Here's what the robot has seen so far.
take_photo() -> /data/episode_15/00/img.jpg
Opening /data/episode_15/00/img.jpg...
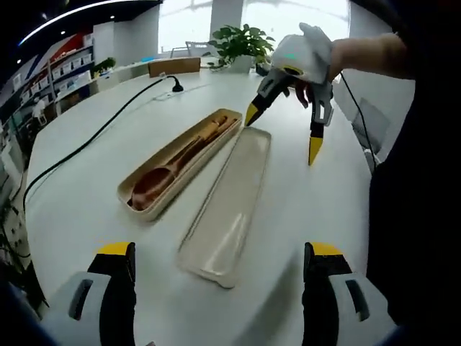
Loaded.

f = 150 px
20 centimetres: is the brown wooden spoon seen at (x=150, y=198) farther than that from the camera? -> No.
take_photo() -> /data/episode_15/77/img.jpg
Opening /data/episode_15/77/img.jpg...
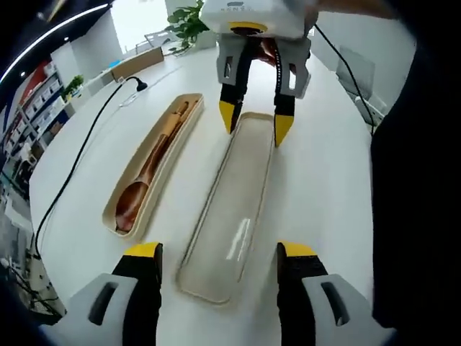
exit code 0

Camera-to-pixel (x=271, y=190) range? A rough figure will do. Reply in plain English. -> Somewhere near 15 centimetres.
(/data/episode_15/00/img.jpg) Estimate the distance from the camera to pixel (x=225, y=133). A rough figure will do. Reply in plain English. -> Roughly 23 centimetres.
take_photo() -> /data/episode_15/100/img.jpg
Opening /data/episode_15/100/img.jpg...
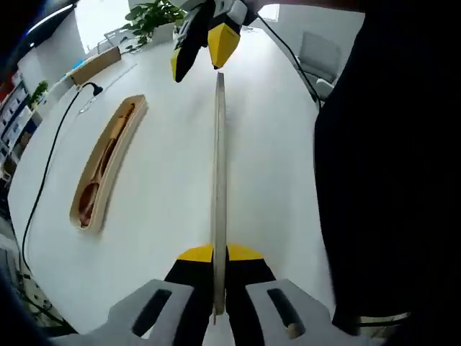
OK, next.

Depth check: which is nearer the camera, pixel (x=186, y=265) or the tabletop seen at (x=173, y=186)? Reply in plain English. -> Pixel (x=186, y=265) is closer to the camera.
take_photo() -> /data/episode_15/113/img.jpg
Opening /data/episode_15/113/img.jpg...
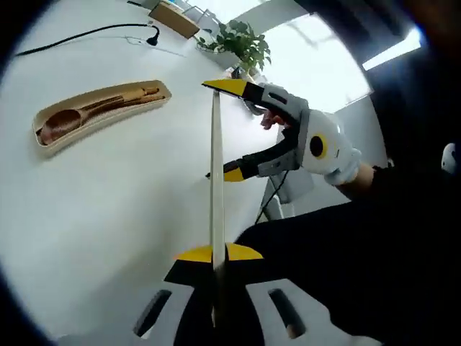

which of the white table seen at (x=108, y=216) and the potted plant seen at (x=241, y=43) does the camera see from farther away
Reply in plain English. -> It would be the potted plant.
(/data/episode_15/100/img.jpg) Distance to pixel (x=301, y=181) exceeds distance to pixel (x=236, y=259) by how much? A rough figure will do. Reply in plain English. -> 9 centimetres behind.
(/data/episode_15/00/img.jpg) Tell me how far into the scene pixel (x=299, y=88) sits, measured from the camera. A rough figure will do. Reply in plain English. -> I'd say 20 centimetres.
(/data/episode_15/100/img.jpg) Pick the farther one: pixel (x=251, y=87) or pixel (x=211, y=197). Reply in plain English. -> Pixel (x=251, y=87) sits farther back.
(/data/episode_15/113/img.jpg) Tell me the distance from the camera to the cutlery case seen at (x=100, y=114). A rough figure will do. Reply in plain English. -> It's 14 centimetres away.
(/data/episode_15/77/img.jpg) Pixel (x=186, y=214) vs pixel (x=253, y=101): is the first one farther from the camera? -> No.
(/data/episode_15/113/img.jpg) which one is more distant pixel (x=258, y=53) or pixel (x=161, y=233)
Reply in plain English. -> I think pixel (x=258, y=53).
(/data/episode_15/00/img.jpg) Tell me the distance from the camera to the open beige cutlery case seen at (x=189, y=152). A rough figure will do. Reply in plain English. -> 20 centimetres, roughly.
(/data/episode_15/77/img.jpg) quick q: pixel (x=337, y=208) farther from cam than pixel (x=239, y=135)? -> No.
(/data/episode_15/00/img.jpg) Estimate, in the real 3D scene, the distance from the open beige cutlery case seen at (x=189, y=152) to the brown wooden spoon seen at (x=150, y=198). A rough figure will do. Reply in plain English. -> Roughly 8 centimetres in a straight line.
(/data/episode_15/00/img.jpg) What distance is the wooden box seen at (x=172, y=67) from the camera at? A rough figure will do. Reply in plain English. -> Around 64 centimetres.
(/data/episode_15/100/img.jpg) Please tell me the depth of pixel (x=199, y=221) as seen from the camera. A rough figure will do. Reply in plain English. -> Estimated at 14 centimetres.
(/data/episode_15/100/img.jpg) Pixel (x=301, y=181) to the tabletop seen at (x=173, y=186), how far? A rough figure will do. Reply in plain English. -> Looks like 15 centimetres.
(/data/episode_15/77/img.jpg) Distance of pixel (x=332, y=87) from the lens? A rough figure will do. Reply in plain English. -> It's roughly 30 centimetres from the lens.
